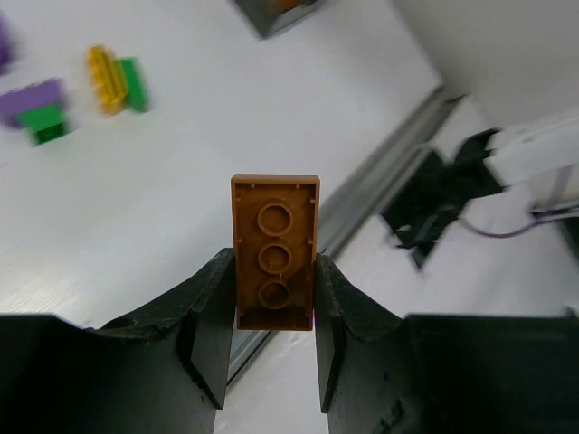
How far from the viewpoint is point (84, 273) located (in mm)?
331

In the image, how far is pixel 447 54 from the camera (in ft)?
2.29

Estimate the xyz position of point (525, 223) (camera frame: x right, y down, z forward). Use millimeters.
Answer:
(502, 8, 749)

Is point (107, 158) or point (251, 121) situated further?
point (251, 121)

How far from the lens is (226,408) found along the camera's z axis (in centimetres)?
36.6

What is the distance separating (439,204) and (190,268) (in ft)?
1.20

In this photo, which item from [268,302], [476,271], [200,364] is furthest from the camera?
[476,271]

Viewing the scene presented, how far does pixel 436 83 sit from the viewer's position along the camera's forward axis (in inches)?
27.09

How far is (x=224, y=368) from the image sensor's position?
0.12m

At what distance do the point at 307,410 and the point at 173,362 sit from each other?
1.320 feet

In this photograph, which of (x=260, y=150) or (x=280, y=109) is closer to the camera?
(x=260, y=150)

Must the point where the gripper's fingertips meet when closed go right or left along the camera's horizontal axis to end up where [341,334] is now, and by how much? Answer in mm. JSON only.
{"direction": "right", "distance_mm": 16}

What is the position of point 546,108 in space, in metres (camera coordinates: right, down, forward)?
(0.473, -0.206, 0.645)

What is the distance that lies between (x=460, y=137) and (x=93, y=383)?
0.74 meters

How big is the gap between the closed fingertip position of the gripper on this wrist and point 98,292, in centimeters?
25.9

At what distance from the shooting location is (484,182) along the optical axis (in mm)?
451

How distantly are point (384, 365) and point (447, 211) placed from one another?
532 millimetres

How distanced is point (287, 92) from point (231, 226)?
0.698 ft

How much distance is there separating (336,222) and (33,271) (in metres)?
0.36

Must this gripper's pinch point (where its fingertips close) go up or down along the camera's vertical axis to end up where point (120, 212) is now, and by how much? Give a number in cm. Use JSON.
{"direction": "up", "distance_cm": 2.4}

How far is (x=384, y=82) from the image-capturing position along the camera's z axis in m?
0.61

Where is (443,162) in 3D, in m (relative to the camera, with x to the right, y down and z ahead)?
(0.274, -0.103, 0.628)

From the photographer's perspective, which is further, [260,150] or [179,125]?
[260,150]

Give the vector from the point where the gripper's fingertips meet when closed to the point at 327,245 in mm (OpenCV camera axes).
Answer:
(59, 18, 344)

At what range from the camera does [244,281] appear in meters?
0.14

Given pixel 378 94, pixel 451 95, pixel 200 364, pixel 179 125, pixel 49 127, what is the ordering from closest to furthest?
pixel 200 364 → pixel 49 127 → pixel 179 125 → pixel 378 94 → pixel 451 95

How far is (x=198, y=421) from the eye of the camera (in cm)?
8.6
